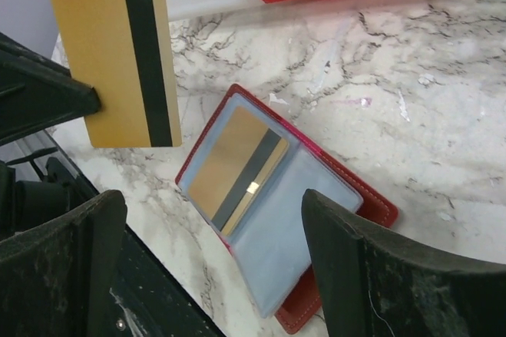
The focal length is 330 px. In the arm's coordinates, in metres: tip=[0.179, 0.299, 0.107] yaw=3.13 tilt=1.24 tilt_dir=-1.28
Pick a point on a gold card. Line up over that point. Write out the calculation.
Gold card: pixel (247, 150)
Spot straight below the gripper: (312, 210)
Offset right in the image ≈ -0.041 m
Offset up in the image ≈ 0.045 m
Image right, in the arm's axes = (cos(yaw), sin(yaw)) = (cos(3.13), sin(3.13)) = (-1.000, 0.012)
Image up, in the arm's axes = (-sin(yaw), cos(yaw)) = (-0.012, -1.000)
Move = offset right · image right + offset up · image up = -0.041 · (-1.000, 0.012) + 0.045 · (-0.012, -1.000) = (0.040, -0.045) m
Goal = tip + move = (0.179, 0.299) + (0.040, -0.045) = (0.219, 0.254) m
Distance to move = √(0.040² + (-0.045)²) = 0.060 m
Lined up before moving (within 0.02 m)? 0.060 ≥ 0.02, so no
